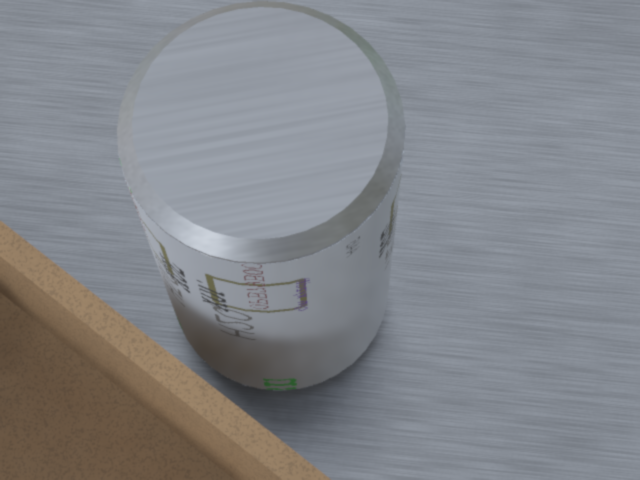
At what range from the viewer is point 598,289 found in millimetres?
419

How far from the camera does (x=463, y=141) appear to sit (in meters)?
0.437

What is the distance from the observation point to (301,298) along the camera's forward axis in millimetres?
326

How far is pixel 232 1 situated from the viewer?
457 mm

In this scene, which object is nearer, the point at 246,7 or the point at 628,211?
the point at 246,7

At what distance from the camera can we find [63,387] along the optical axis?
407mm

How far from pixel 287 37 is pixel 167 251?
5.7cm

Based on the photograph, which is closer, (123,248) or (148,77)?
(148,77)

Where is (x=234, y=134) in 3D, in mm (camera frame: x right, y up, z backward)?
(-19, 24, -305)

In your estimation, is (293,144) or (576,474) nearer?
(293,144)

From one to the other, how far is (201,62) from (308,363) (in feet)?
0.347

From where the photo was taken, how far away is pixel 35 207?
1.415 ft

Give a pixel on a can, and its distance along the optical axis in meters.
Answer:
[267,187], 0.300 meters

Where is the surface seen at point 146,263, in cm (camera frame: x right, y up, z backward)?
(-5.4, -0.7, -42.4)

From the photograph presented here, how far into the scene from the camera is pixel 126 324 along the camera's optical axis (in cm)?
33.9

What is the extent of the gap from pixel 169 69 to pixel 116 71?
0.466 feet

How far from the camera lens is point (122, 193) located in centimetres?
43.2

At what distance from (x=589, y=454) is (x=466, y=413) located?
0.038 metres
